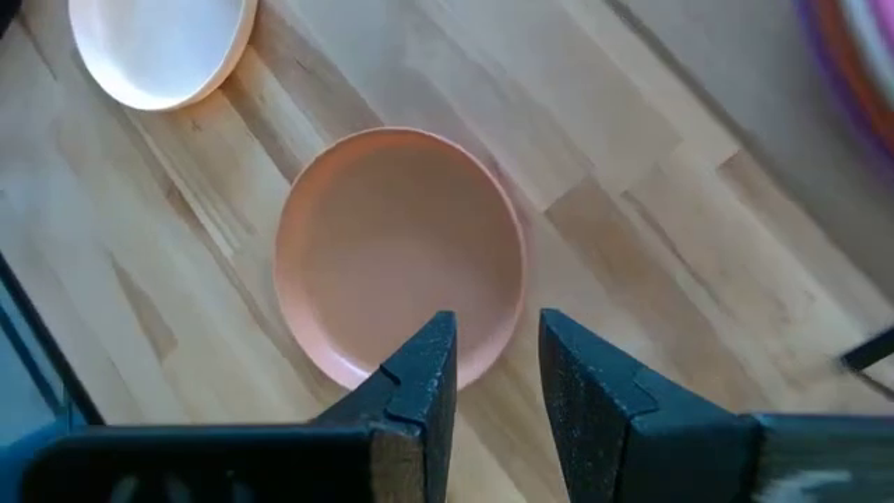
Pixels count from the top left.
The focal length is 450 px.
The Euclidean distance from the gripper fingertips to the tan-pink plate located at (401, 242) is 221mm.
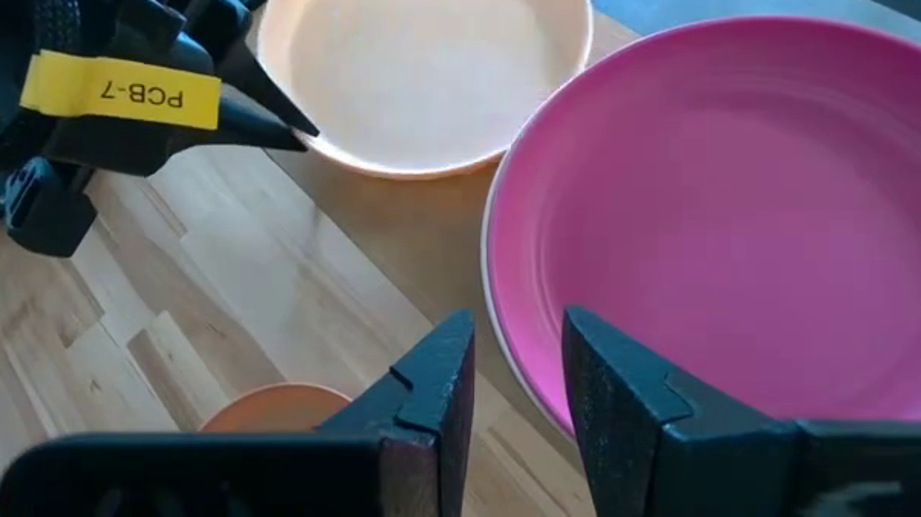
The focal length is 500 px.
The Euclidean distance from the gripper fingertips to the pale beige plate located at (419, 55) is 236mm.
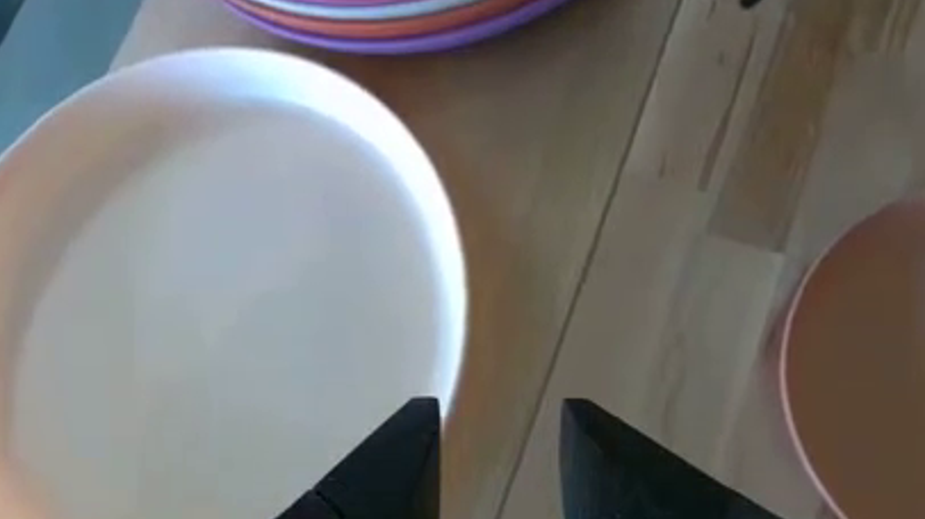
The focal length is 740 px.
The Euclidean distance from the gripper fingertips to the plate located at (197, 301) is 167mm.
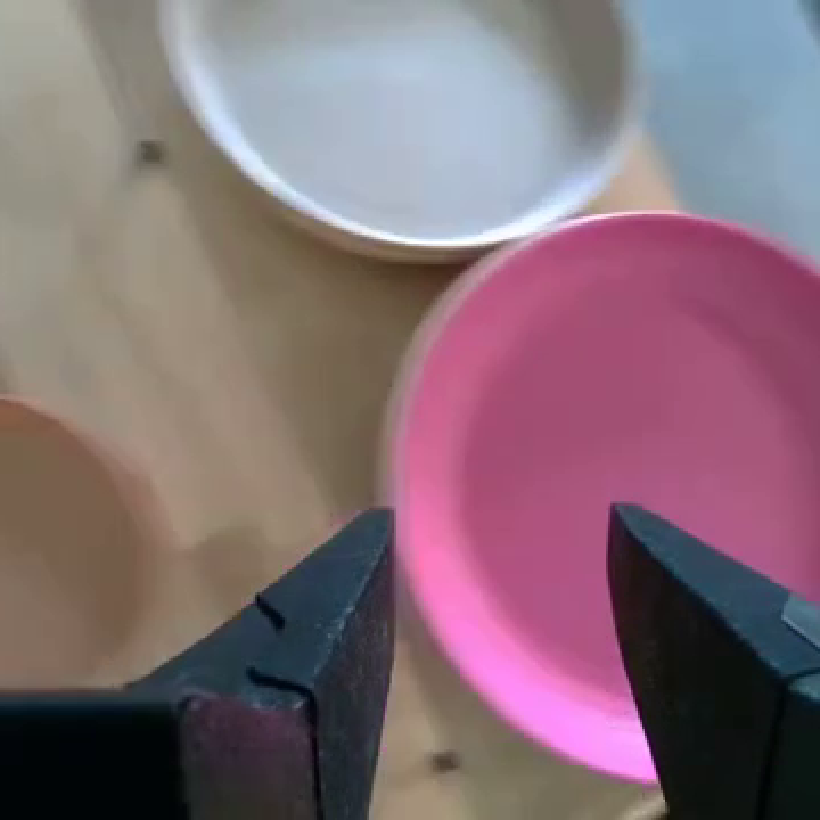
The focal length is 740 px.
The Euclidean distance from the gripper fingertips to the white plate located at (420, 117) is 248mm.
